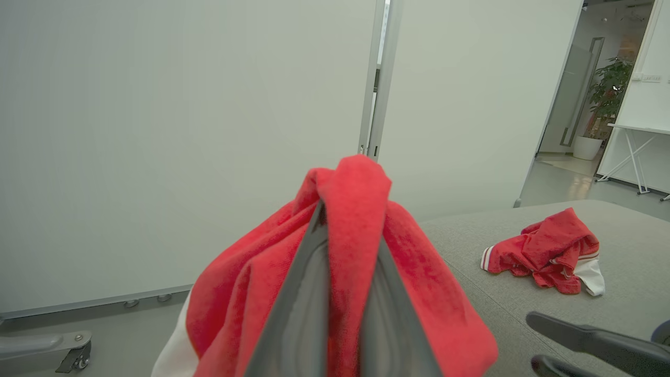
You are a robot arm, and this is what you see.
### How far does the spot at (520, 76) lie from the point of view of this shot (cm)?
103.7 centimetres

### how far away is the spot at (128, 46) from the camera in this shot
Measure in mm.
508 millimetres

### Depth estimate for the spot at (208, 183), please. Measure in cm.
66.7 centimetres

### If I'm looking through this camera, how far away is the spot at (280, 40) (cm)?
63.1 centimetres

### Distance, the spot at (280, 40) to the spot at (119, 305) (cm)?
87.7 centimetres

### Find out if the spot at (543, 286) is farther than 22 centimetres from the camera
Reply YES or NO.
YES

